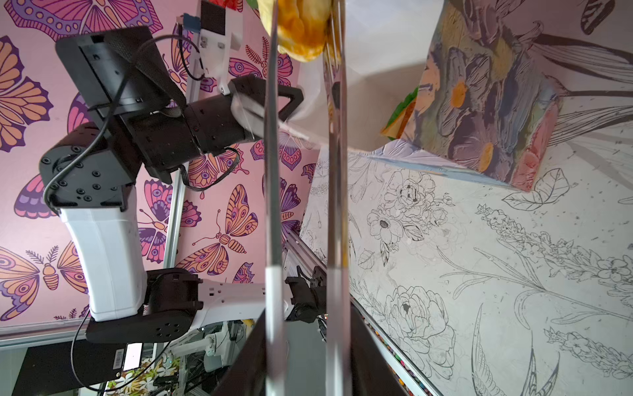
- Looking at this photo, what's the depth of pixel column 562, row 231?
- 10.4in
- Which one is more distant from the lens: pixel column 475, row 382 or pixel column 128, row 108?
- pixel column 475, row 382
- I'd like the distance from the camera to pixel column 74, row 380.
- 26.2in
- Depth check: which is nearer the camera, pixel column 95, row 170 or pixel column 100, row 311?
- pixel column 95, row 170
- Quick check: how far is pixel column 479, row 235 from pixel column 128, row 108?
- 18.3in
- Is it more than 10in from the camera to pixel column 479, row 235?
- yep
